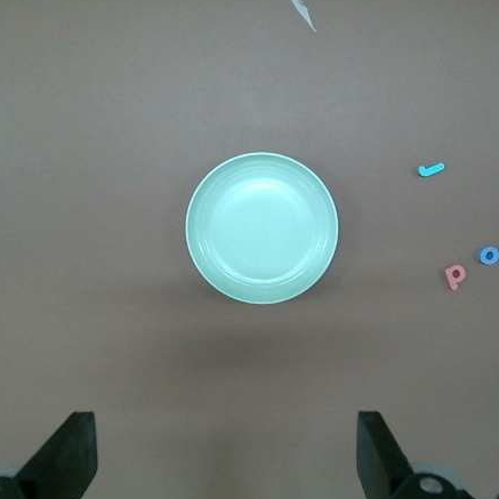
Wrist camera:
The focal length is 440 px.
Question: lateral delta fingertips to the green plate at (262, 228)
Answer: right by 1.8 cm

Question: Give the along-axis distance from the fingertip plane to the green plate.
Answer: about 43.6 cm

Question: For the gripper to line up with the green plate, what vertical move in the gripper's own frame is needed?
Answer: up by 5.8 cm

